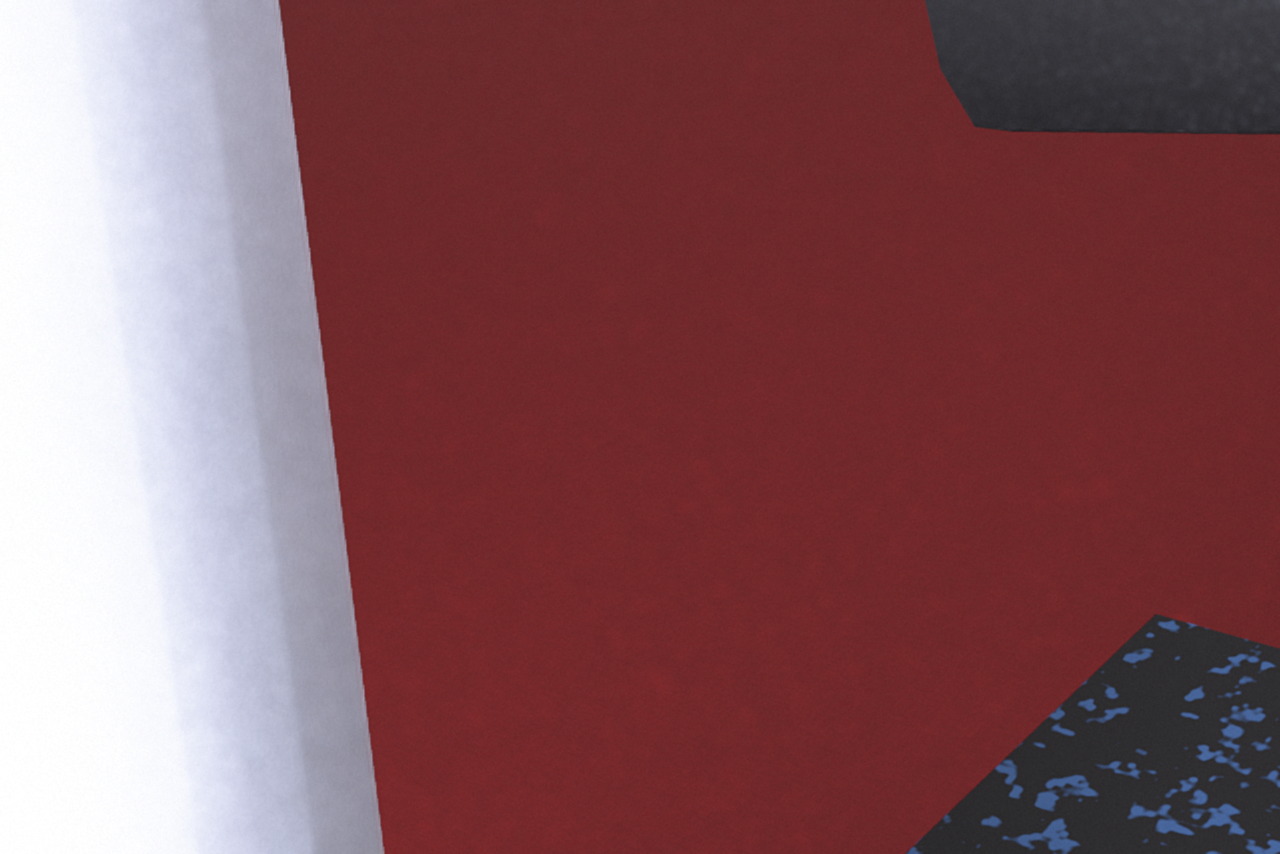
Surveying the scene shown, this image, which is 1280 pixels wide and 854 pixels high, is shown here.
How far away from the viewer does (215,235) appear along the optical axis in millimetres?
297

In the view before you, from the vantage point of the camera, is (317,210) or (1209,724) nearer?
(1209,724)

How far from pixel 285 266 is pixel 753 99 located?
302.3 cm

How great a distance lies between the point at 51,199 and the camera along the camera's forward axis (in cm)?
28.2

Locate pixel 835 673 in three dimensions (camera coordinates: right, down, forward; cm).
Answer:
(16.7, 21.1, 203.1)

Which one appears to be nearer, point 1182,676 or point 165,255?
point 165,255

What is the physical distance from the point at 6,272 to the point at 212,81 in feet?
0.114

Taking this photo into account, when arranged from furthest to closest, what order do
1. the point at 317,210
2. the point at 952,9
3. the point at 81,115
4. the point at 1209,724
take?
the point at 317,210 > the point at 1209,724 > the point at 952,9 > the point at 81,115

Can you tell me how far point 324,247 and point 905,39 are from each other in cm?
91.2

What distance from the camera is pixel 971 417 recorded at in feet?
7.833

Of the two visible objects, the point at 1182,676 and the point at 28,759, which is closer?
the point at 28,759

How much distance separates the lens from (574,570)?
2.257 m

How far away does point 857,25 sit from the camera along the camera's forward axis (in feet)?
11.467

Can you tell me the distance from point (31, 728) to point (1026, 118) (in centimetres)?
24.7

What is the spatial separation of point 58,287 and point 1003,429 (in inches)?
83.22

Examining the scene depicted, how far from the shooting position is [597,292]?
281.4cm

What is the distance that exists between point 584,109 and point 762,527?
125.4 centimetres

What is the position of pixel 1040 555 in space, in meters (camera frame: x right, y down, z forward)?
(0.361, 0.116, 2.140)

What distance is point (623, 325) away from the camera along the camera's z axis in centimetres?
272.0

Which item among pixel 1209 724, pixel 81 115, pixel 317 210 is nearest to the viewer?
pixel 81 115

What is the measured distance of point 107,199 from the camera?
0.285 m

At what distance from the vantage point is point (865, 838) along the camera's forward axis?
1828 mm

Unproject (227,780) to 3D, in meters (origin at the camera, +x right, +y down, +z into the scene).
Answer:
(-0.054, 0.046, 0.311)
